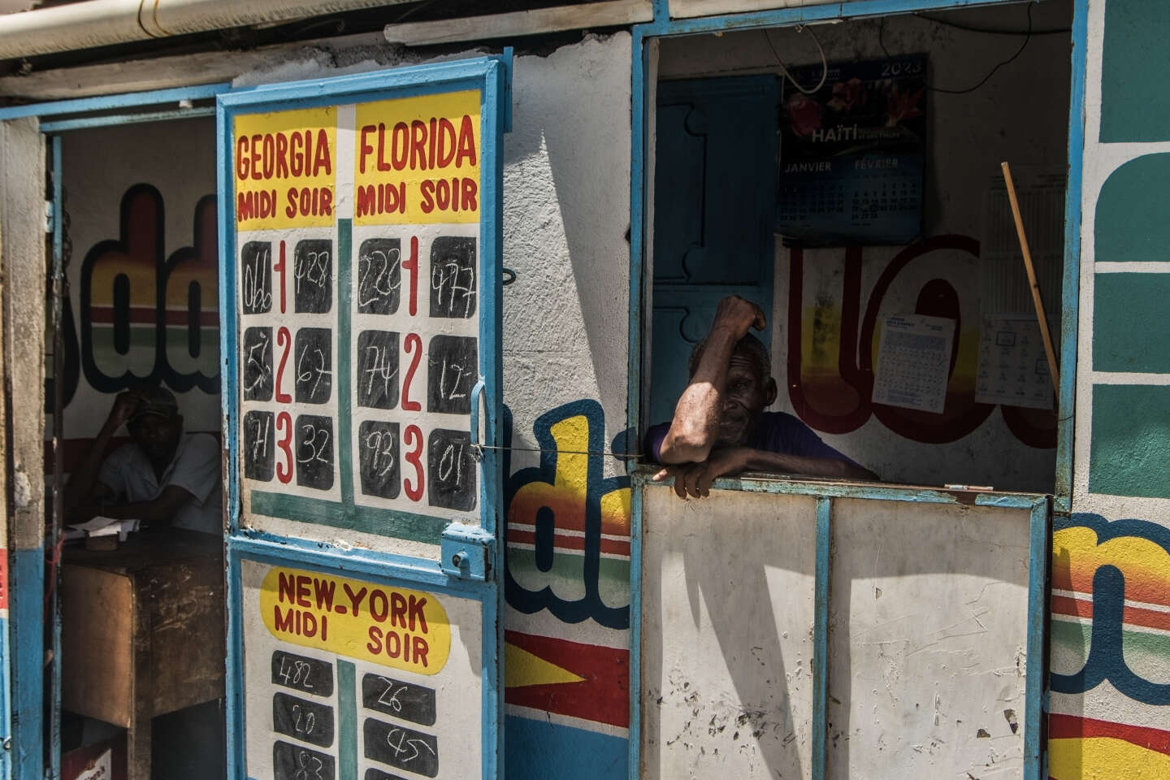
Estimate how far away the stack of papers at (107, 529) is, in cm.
423.8
